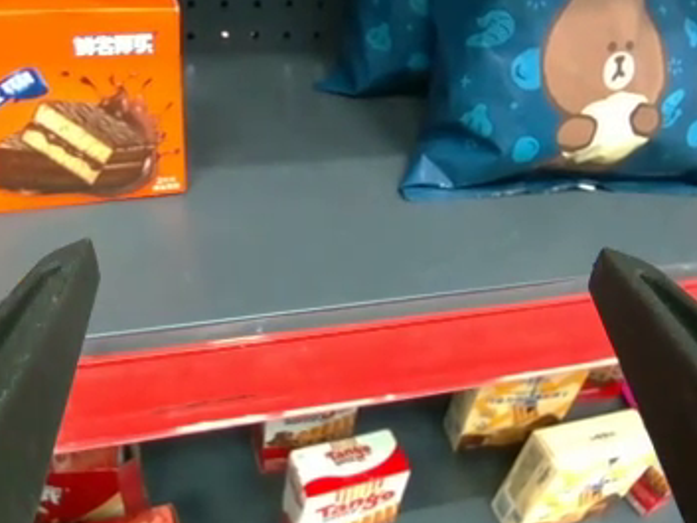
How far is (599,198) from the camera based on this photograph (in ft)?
1.356

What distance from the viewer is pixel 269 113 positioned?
0.456 metres

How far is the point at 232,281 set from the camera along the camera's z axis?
1.043ft

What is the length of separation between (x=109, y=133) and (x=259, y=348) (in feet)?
0.469

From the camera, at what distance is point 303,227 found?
1.182 feet

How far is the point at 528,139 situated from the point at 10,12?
0.269 metres

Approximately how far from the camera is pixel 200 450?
0.687 meters

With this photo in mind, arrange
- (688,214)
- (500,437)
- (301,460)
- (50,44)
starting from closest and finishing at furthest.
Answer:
1. (50,44)
2. (688,214)
3. (301,460)
4. (500,437)

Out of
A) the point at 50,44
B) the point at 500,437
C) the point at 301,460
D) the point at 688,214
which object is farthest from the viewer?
the point at 500,437

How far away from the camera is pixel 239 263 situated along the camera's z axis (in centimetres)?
33.0

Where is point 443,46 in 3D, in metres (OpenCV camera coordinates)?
(0.055, -0.126, 0.386)

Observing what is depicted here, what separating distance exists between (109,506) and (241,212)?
1.290 feet

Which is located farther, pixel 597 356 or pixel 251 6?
pixel 251 6

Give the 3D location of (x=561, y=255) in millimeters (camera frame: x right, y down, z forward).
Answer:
(116, -3, 360)

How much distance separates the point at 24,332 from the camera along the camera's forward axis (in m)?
0.093

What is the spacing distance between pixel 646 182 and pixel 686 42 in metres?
0.086

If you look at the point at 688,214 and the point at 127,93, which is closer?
the point at 127,93

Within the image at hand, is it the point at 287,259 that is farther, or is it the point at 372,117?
the point at 372,117

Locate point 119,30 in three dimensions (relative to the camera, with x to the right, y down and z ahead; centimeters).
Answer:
(-10.7, -10.9, 29.9)

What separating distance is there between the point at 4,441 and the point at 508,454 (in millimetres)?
751

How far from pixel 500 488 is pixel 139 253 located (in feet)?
1.710

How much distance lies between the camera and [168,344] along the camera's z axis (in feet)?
0.937

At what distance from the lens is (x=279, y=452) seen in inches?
26.79
